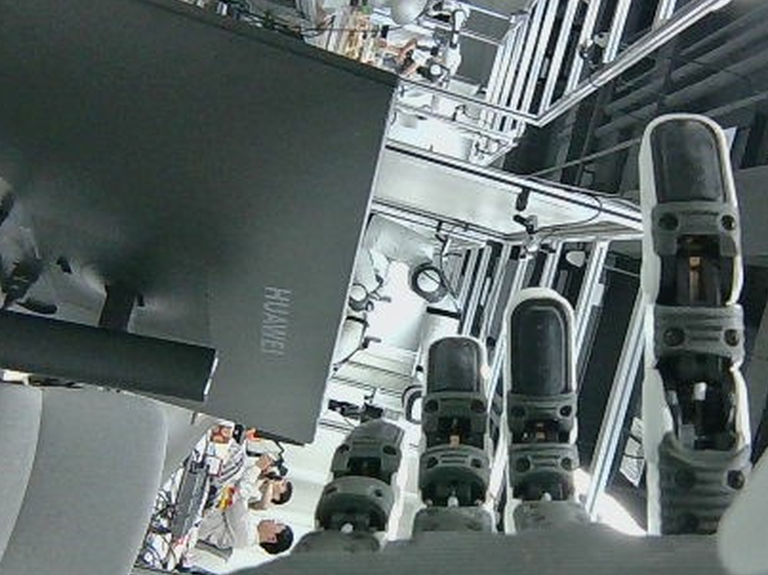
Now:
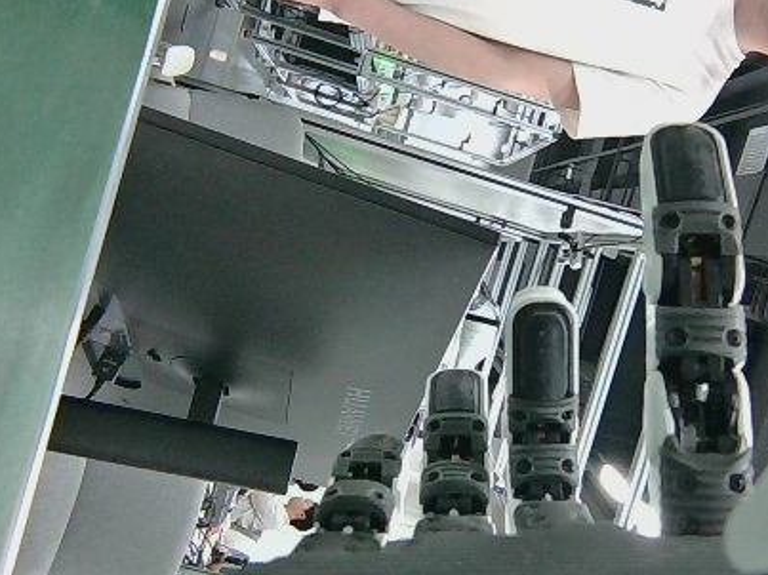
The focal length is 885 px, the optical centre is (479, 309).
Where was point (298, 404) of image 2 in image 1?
[218, 315]
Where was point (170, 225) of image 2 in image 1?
[65, 97]
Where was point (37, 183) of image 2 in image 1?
out of view
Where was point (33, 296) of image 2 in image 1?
out of view
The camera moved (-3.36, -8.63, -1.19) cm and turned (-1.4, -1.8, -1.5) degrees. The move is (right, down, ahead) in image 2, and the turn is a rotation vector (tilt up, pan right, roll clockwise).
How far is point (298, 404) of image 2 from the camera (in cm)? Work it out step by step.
In image 1: (218, 315)
Lens distortion: small
Without the rotation = (218, 315) rotated by (1.4, 1.8, 1.5) degrees = (248, 287)
Shift in y = 287 − 404 = -117 px
Pixels from centre = 287 − 309 = -22 px
Depth = (focal length × move down − pixels from centre × move ahead) ÷ shift = (885 × (-8.63) − (-22) × (-1.19)) ÷ (-117) = (-7637.55 − 26.18) ÷ (-117) = -7663.73 ÷ (-117) = 65.5 cm
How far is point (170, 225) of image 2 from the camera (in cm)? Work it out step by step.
In image 1: (65, 97)
Lens distortion: small
Without the rotation = (65, 97) rotated by (1.4, 1.8, 1.5) degrees = (102, 67)
Shift in y = 67 − 225 = -158 px
Pixels from centre = 67 − 309 = -242 px
Depth = (focal length × move down − pixels from centre × move ahead) ÷ shift = (885 × (-8.63) − (-242) × (-1.19)) ÷ (-158) = (-7637.55 − 287.98) ÷ (-158) = -7925.53 ÷ (-158) = 50.2 cm
